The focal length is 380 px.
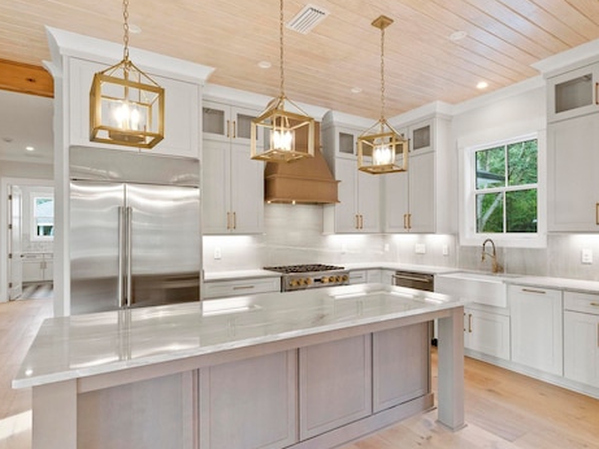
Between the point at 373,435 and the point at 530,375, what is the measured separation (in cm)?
190

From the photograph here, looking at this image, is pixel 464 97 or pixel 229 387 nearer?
pixel 229 387

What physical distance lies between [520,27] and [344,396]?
116 inches

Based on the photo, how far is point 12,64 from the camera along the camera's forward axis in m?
3.54

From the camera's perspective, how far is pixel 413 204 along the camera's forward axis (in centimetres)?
482

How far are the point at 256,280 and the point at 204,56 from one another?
2.23 metres

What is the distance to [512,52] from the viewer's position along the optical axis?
3218 millimetres

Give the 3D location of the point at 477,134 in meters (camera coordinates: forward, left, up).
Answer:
(4.39, -2.11, 1.06)

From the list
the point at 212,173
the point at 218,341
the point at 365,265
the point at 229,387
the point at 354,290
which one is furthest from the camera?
the point at 365,265

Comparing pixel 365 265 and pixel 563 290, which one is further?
pixel 365 265

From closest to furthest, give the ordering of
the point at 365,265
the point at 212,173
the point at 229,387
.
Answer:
1. the point at 229,387
2. the point at 212,173
3. the point at 365,265

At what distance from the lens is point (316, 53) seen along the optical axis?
3299 millimetres

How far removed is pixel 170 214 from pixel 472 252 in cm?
338

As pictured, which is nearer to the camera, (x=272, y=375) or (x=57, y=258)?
(x=272, y=375)

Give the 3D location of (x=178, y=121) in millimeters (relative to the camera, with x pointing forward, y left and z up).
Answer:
(3543, 1094, 941)

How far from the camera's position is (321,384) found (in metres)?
2.26

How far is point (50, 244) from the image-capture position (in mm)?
10041

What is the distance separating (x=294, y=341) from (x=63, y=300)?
2.23 metres

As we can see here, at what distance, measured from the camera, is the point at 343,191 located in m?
5.00

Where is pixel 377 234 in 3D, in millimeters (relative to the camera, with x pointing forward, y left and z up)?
(5408, -1134, -144)

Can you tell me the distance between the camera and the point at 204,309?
222cm

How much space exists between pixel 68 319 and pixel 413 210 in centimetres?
392

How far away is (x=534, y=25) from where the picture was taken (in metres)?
2.78
